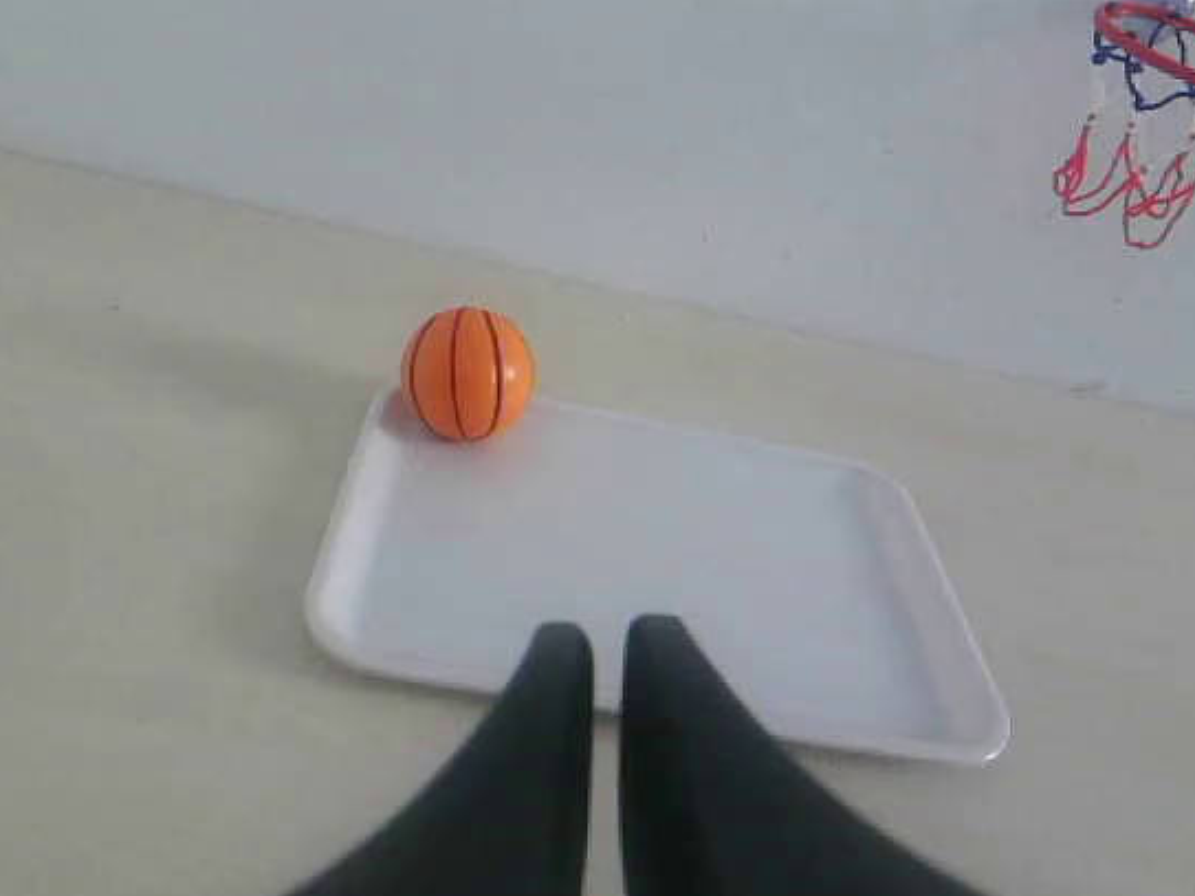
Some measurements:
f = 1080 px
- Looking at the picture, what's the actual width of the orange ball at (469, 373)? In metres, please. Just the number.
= 0.06
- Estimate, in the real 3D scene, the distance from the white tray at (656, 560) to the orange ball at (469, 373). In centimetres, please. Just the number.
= 11
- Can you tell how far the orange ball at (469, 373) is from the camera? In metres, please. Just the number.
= 0.47
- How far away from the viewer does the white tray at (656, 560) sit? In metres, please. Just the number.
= 0.45
